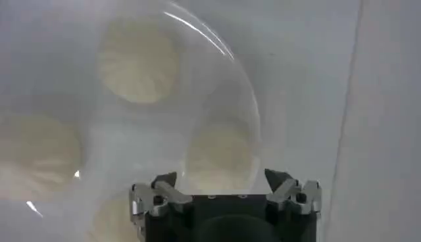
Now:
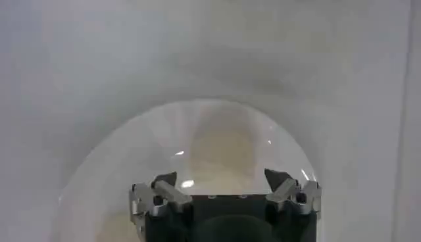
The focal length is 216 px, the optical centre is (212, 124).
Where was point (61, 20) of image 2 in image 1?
out of view
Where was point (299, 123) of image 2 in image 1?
[235, 36]
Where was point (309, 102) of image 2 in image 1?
[247, 13]
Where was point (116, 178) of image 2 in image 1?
[2, 81]
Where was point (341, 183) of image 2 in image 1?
[282, 106]
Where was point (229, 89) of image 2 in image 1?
out of view
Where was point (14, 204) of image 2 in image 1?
out of view
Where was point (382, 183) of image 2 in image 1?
[327, 110]
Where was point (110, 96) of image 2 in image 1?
out of view
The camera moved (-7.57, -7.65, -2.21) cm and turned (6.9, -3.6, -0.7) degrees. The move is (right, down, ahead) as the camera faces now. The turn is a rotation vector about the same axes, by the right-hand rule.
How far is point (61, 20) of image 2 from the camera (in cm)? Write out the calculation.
Match in image 1: out of view, so can't triangulate
Depth ≈ 23.0 cm
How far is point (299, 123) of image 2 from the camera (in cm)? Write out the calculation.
Match in image 1: (235, 36)
Lens distortion: small
With the camera's turn undone = (235, 36) rotated by (-6.9, 3.6, 0.7) degrees = (249, 65)
Parallax in y = 65 − 123 = -58 px
Pixels from centre = 65 − 124 = -59 px
Depth = (focal length × move down − pixels from centre × move ahead) ÷ parallax = (216 × (-7.65) − (-59) × (-2.21)) ÷ (-58) = (-1652.4 − 130.39) ÷ (-58) = -1782.79 ÷ (-58) = 30.7 cm
